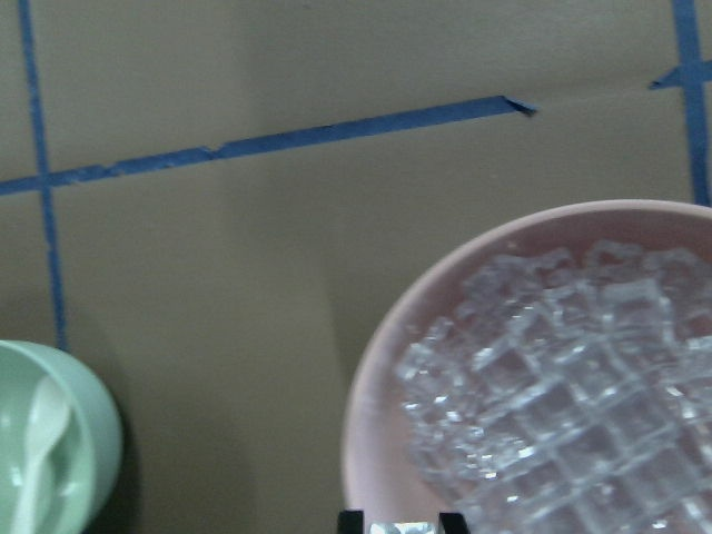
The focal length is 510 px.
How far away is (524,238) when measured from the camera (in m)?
0.193

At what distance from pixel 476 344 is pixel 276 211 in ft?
0.487

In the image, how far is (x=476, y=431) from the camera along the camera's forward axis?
9.06 inches

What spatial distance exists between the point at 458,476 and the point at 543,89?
200mm

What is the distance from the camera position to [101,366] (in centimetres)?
34.6

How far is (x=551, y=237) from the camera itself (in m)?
0.197

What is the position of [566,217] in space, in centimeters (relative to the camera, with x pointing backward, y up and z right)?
(-17.8, 1.7, 7.3)

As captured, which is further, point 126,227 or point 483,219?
point 126,227

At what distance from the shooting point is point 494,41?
0.908 feet

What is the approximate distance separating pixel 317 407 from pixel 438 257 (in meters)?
0.115

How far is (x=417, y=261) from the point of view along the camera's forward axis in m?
0.291

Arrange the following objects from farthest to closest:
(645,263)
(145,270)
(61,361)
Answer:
(145,270) > (61,361) > (645,263)

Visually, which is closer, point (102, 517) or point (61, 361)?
point (61, 361)

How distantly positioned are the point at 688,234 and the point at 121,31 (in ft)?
1.118

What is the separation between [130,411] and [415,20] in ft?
0.989

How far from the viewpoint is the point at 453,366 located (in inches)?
9.02

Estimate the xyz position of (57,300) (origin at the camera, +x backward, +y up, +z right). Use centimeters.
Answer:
(-35.4, -2.5, -20.7)

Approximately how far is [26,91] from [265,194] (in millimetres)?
194

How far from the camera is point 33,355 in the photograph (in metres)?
0.292

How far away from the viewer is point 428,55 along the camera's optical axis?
11.25 inches

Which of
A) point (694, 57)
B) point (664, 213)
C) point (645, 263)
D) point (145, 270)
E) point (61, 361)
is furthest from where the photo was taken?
point (145, 270)

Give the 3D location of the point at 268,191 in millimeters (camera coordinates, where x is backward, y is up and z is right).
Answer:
(-312, 45, -54)
